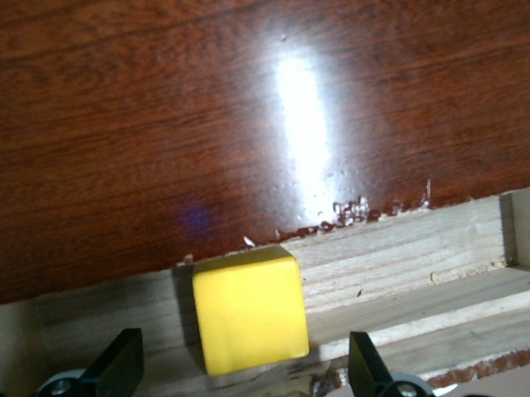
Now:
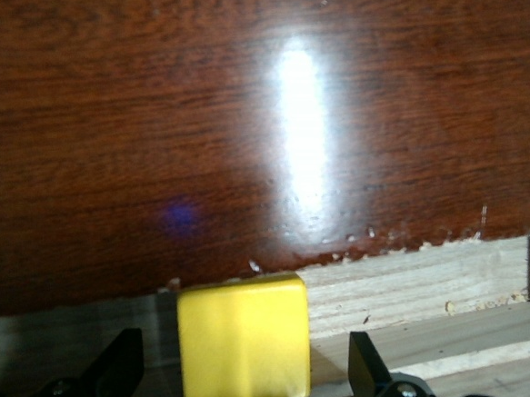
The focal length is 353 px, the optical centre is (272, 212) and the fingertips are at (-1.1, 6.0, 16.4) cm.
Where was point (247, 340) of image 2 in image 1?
[251, 310]
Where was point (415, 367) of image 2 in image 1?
[401, 327]
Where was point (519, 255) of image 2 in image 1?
[494, 226]
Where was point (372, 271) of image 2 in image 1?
[360, 249]
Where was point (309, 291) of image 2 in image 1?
[306, 271]
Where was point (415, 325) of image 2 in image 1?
[404, 295]
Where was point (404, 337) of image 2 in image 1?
[392, 305]
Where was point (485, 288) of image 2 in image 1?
[466, 258]
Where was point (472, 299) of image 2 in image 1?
[454, 268]
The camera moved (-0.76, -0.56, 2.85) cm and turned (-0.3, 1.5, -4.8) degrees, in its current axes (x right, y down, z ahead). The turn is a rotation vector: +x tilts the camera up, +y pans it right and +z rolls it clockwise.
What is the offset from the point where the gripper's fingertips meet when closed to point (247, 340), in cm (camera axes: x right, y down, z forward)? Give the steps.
In image 1: (251, 310)
Lens distortion: small
Corrected for the turn = (251, 310) rotated by (0.3, -1.5, 4.8) degrees = (234, 306)
Shift in y = 306 - 340 = -34 px
Pixels from centre = 306 - 212 = 94 px
Depth = (focal length * move down - pixels from centre * move ahead) / shift = (353 * (-0.56) - 94 * 2.85) / (-34) = (-197.68 - 267.9) / (-34) = -465.58 / (-34) = 13.7 cm
Right of the camera = (x - centre x) * depth / focal length = (247 - 272) * 13.7 / 353 = -1.0 cm
Down from the camera = (y - centre y) * depth / focal length = (340 - 212) * 13.7 / 353 = 5.0 cm
From the fingertips = (right, down, depth) - fingertips = (-1.0, 5.0, 13.7) - (-1.1, 6.0, 16.4) = (0.1, -1.0, -2.7) cm
Is that point where the fingertips would close? maybe
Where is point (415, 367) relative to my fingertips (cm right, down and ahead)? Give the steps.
In image 1: (401, 327)
Lens distortion: small
Corrected for the turn = (401, 327) rotated by (0.3, -1.5, 4.8) degrees = (381, 334)
Shift in x = 381 - 415 = -34 px
Pixels from centre = 381 - 272 = 109 px
Depth = (focal length * move right - pixels from centre * move ahead) / shift = (353 * (-0.76) - 109 * 2.85) / (-34) = (-268.28 - 310.65) / (-34) = -578.93 / (-34) = 17.0 cm
Right of the camera ~ 7.0 cm
Down from the camera ~ 7.6 cm
From the fingertips = (right, down, depth) - fingertips = (7.0, 7.6, 17.0) - (-1.1, 6.0, 16.4) = (8.1, 1.6, 0.6) cm
Is that point where the fingertips would close? no
